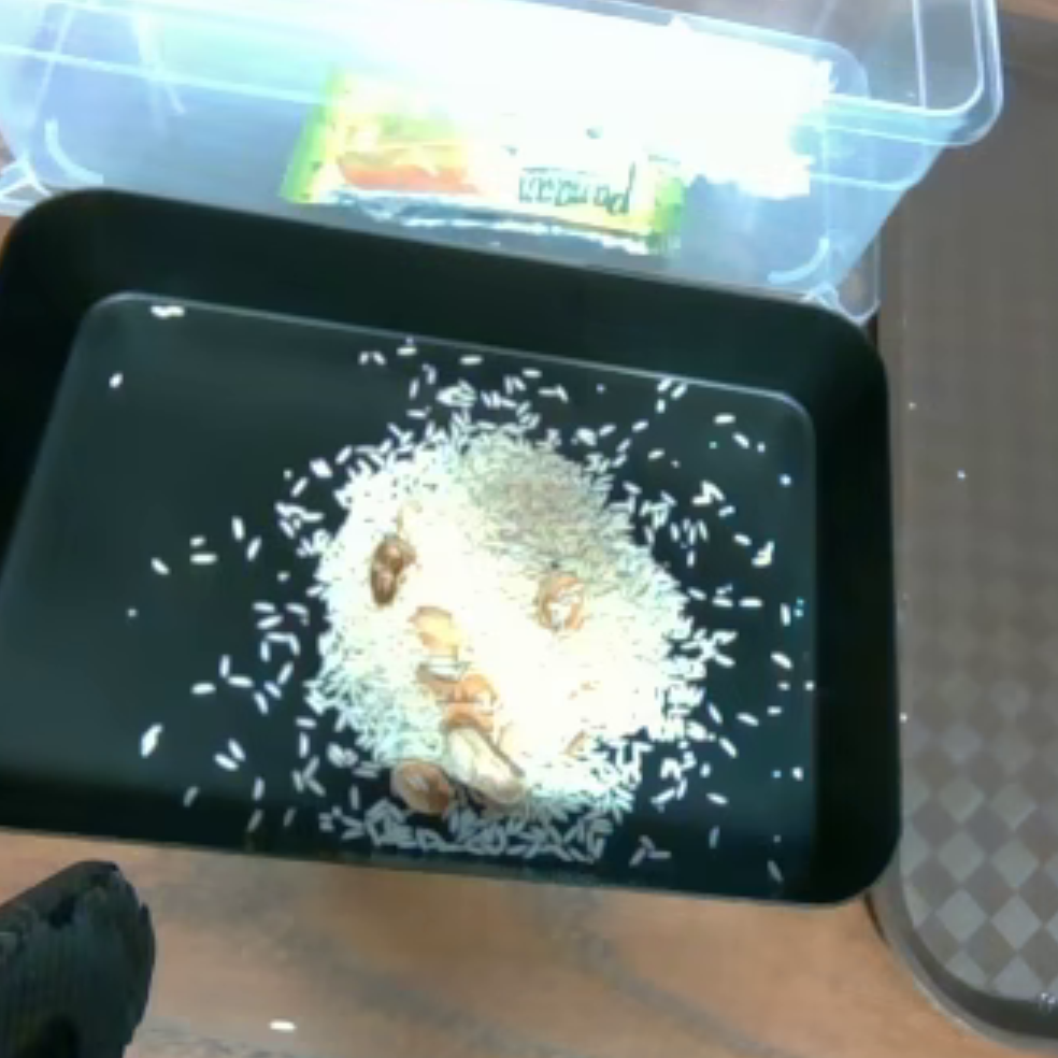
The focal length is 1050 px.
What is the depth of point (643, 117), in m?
0.30
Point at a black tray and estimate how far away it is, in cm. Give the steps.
Location: (33, 649)
Edge pixels: (354, 860), (419, 247)
Size in pixels = sqrt((419 - 354)**2 + (860 - 247)**2) = 616 px
Real size ~ 18.6 cm
Distance from the camera = focal length * real size / size in pixels = 1050 * 18.6 / 616 = 31.7 cm
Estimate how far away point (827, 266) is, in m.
0.37
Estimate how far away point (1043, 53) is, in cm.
46.0
